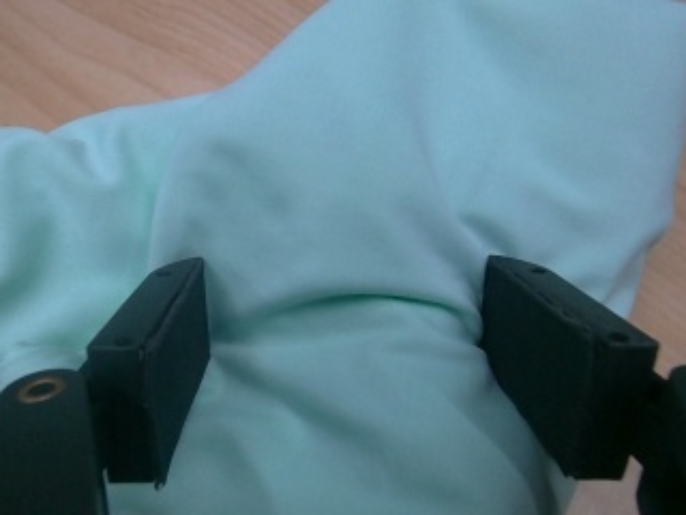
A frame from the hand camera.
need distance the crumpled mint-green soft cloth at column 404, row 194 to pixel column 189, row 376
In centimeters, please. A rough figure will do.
approx. 7 centimeters

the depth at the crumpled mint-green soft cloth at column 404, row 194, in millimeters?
approx. 114 millimeters

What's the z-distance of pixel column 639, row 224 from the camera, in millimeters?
approx. 121 millimeters

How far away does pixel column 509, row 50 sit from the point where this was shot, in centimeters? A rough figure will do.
approx. 15 centimeters

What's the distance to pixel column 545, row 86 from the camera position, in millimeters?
approx. 148 millimeters

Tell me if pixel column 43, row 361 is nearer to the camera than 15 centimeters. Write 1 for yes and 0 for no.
1

